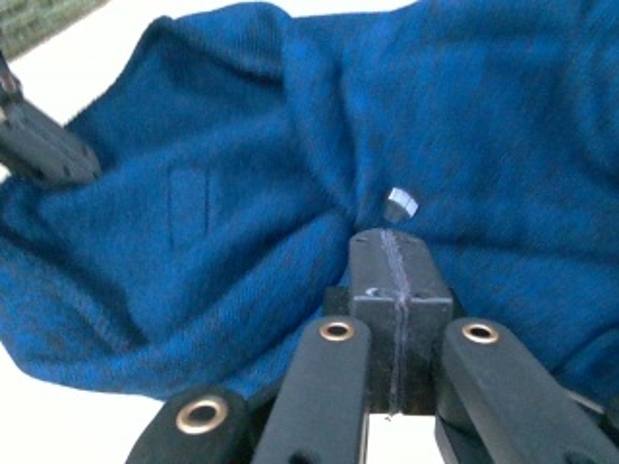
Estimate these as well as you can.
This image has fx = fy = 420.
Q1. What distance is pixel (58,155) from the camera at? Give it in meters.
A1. 0.193

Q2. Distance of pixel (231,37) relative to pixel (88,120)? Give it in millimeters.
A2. 87

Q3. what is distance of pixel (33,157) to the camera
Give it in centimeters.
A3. 18.9

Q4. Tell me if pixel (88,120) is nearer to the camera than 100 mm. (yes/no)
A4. No

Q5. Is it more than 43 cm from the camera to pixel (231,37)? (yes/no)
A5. No

